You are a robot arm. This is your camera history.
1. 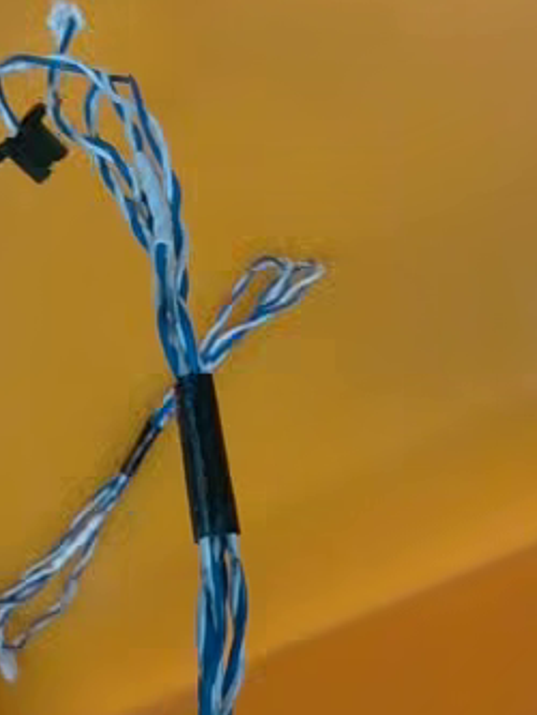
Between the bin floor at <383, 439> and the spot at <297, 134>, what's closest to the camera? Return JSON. {"value": "spot at <297, 134>"}
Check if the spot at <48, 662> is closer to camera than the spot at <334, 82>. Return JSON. {"value": false}
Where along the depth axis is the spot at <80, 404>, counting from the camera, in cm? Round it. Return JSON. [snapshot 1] {"value_cm": 23}
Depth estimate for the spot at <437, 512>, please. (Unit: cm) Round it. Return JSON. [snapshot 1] {"value_cm": 26}
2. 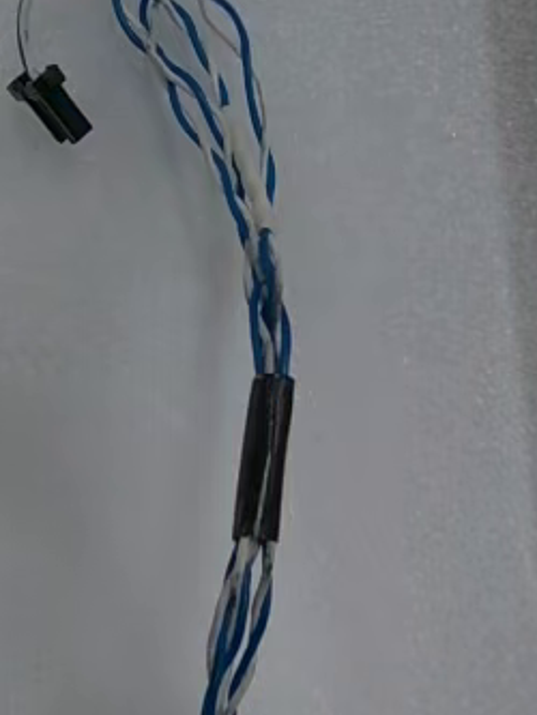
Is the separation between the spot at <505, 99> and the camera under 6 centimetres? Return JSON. {"value": false}
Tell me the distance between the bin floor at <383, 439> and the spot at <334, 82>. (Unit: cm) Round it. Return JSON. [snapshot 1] {"value_cm": 10}
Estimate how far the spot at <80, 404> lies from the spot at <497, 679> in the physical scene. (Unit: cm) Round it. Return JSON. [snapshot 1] {"value_cm": 14}
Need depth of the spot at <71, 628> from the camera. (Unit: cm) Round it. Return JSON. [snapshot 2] {"value_cm": 14}
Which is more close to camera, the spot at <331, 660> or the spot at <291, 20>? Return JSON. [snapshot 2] {"value": "spot at <291, 20>"}
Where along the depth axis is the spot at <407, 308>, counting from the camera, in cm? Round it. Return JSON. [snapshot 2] {"value_cm": 14}
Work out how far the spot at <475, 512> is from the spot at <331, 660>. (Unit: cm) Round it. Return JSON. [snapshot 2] {"value_cm": 4}
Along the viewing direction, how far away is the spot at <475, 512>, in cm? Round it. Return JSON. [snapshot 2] {"value_cm": 15}
